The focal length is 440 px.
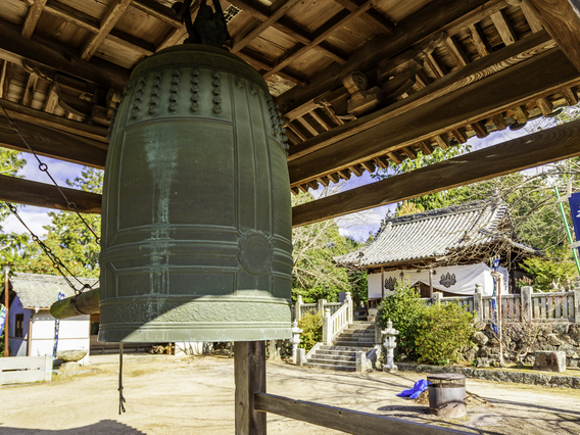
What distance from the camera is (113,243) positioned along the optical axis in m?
1.76

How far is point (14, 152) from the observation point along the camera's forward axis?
17128 millimetres

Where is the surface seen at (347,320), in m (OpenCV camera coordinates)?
(2.56, 4.56, 19.58)

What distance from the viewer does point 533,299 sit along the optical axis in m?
14.4

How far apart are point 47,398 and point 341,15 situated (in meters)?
12.4

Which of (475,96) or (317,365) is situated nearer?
(475,96)

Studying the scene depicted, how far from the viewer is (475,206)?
22567 mm

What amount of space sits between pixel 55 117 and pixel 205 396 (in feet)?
32.3

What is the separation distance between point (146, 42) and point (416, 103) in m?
1.79

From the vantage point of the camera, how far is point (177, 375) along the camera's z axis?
50.3ft

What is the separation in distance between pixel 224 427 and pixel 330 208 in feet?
19.9

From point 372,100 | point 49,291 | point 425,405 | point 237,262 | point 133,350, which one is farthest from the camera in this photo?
point 133,350

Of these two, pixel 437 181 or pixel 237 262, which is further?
pixel 437 181

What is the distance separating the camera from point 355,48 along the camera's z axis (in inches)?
116

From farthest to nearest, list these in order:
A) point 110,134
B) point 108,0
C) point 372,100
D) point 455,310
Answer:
point 455,310 → point 372,100 → point 108,0 → point 110,134

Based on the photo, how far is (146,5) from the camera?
237cm

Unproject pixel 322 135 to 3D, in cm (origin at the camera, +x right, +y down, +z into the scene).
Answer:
(25, -64, 343)

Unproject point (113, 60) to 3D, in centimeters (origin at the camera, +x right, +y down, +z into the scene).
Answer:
(-123, -110, 307)

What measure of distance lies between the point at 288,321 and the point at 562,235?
1232 cm

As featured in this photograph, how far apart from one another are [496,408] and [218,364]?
11899 mm

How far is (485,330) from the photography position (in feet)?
49.1

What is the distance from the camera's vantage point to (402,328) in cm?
1575
